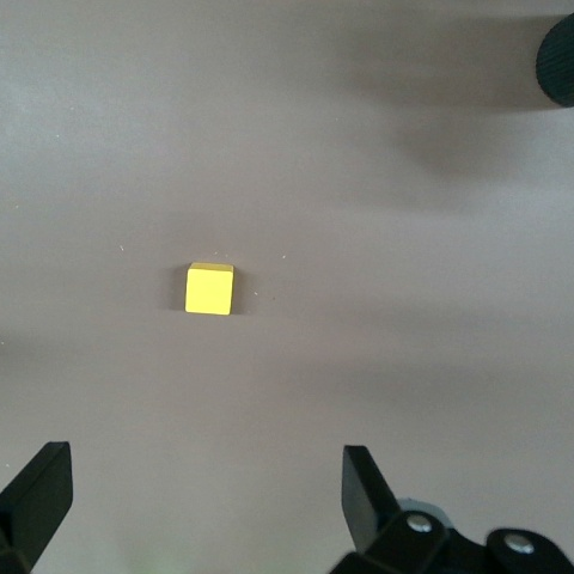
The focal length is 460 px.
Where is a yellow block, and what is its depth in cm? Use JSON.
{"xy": [211, 280], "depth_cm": 50.8}
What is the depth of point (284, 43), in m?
0.503
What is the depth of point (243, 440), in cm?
60.3
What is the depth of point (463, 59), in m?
0.506
